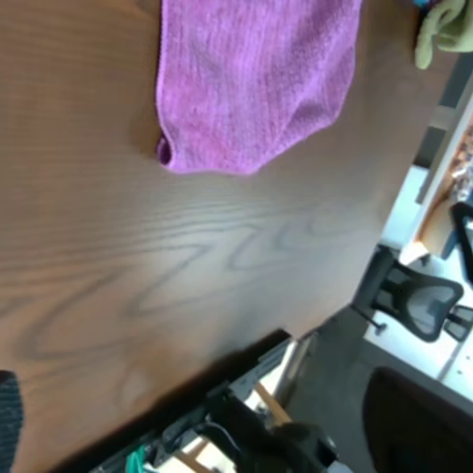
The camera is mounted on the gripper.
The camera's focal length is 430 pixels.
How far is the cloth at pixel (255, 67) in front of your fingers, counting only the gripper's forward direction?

29.7 centimetres

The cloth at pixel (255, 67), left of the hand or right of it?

Right

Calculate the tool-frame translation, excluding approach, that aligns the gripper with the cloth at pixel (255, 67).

Right: 5.7 centimetres and up: 4.4 centimetres

